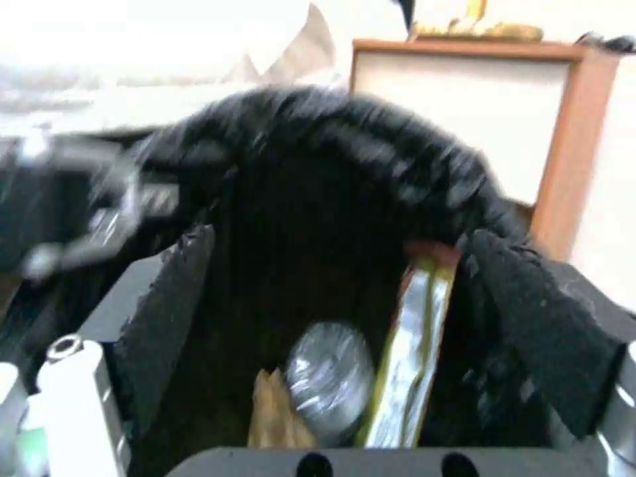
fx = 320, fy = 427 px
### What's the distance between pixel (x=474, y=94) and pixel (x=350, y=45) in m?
0.258

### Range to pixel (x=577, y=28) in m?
0.689

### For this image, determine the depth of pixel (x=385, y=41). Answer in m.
0.581

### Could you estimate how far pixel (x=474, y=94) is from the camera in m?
0.486

